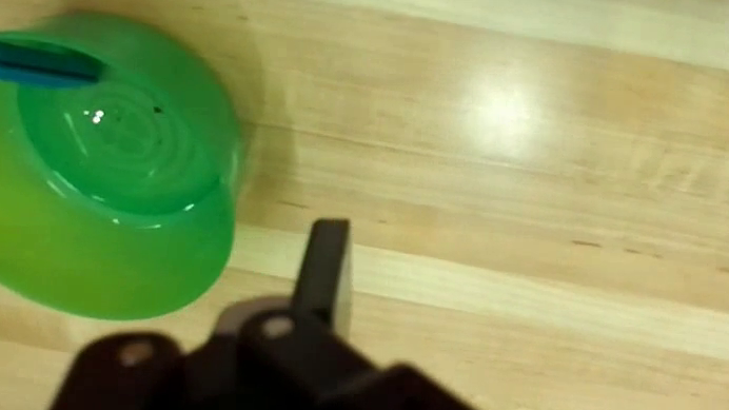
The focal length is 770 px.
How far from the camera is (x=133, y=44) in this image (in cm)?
27.2

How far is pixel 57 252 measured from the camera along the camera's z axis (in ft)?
1.065

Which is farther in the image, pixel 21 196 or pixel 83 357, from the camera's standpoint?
pixel 21 196

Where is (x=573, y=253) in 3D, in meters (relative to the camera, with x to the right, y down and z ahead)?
(0.086, 0.020, 0.312)

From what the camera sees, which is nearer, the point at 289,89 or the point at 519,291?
the point at 289,89

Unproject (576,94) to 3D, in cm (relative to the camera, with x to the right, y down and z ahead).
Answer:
(7.6, -4.0, 27.0)

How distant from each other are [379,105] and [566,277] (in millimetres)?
108

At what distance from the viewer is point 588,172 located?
28.8 cm

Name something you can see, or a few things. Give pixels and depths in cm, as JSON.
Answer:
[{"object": "blue clip", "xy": [12, 62], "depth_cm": 25.3}, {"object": "green bowl", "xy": [54, 241], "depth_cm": 32.7}]

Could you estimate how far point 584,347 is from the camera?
13.44 inches

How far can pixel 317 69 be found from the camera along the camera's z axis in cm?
28.5

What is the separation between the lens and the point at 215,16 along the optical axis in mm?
281

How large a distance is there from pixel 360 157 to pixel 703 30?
13.4cm

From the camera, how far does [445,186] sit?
1.001ft

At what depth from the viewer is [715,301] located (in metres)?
0.312

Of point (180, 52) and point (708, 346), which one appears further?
point (708, 346)

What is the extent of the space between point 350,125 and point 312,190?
1.43 inches

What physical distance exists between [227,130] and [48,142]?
0.089 metres
